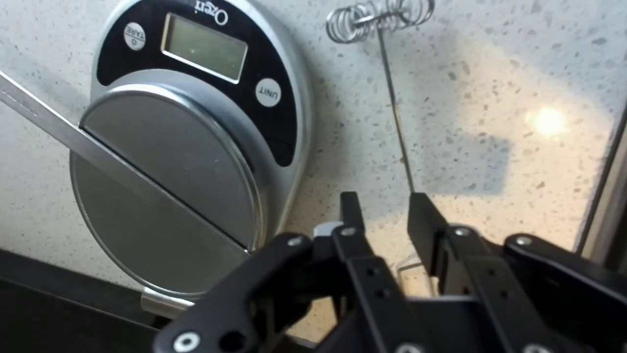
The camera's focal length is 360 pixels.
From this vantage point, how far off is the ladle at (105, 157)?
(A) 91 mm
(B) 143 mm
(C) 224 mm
C
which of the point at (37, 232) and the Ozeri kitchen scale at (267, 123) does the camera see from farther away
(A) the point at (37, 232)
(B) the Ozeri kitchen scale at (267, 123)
A
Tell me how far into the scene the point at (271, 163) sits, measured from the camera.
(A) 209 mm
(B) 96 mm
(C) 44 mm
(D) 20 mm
A
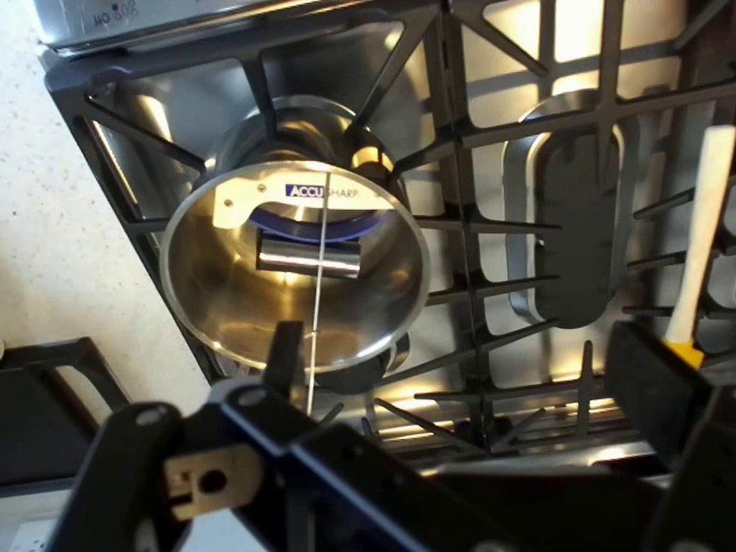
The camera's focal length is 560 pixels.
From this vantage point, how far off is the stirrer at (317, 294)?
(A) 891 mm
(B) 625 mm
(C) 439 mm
C
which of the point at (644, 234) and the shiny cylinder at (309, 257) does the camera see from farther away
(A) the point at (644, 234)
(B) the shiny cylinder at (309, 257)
A
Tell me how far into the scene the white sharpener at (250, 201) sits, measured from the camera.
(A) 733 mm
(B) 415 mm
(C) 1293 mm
B
